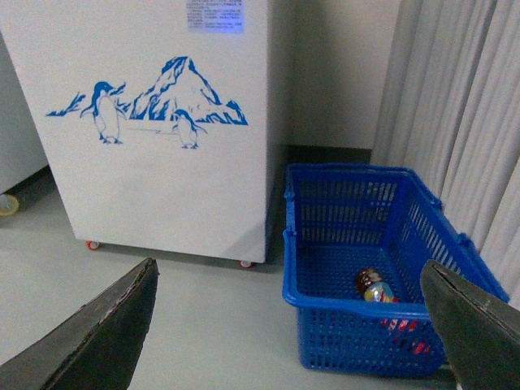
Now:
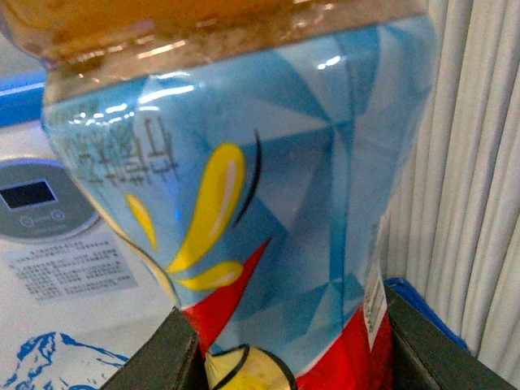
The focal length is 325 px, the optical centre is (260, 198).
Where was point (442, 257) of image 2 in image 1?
out of view
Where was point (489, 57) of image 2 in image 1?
out of view
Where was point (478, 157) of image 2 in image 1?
out of view
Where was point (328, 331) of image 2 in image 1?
out of view
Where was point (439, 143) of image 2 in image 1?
out of view
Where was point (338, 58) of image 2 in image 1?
out of view
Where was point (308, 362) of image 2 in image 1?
out of view
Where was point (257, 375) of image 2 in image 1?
out of view
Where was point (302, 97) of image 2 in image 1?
out of view
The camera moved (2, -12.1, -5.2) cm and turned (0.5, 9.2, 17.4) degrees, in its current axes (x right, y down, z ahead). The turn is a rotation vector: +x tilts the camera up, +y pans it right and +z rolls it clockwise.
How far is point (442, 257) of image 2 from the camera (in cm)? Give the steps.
Match in image 1: out of view, so can't triangulate
Estimated depth ≈ 50.5 cm
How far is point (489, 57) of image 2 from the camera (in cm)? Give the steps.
Match in image 1: out of view, so can't triangulate
Estimated depth ≈ 32.8 cm
